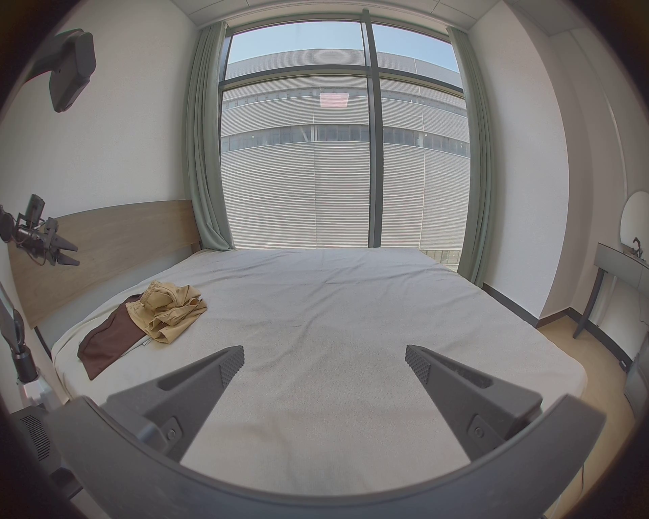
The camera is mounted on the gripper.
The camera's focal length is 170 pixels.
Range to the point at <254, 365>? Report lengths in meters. I'd say 0.375 m.
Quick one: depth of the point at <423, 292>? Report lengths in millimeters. Depth: 703 mm.
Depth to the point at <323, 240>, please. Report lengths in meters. 1.584 m, roughly.
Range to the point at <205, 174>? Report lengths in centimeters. Looks like 122.2 cm.
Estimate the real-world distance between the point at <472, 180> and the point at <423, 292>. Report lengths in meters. ~1.313 m
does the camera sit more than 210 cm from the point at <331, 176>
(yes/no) no
